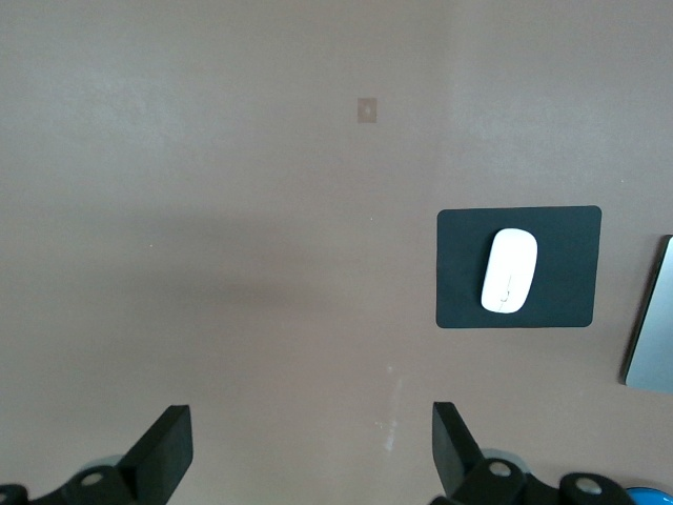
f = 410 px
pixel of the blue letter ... Not found.
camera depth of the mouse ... 20.2 inches.
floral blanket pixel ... Not visible.
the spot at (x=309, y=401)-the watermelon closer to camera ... Not in view.
